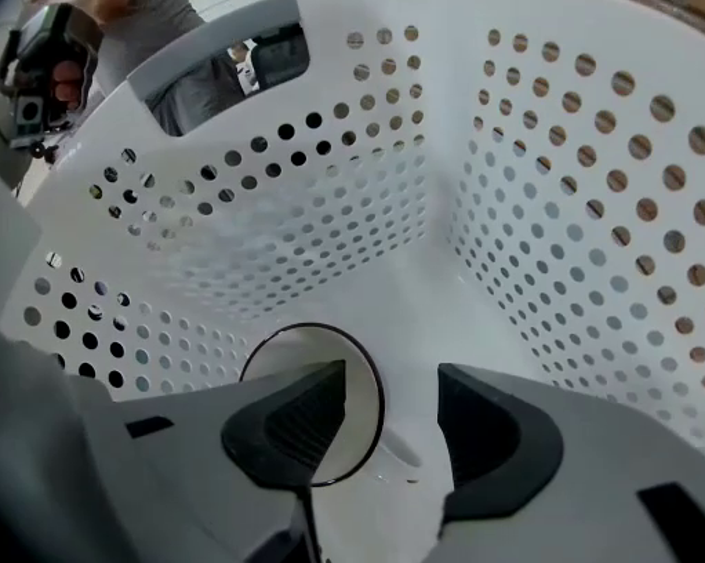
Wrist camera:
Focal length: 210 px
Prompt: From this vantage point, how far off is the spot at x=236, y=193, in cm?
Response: 11.1

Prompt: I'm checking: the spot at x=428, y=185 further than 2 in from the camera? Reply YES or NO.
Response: YES

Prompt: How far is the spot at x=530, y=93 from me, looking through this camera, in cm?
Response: 4.5

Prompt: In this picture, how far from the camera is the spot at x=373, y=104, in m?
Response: 0.091

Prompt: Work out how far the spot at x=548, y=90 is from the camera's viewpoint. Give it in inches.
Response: 1.5

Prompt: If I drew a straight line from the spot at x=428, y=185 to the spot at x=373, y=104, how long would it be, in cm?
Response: 7.8

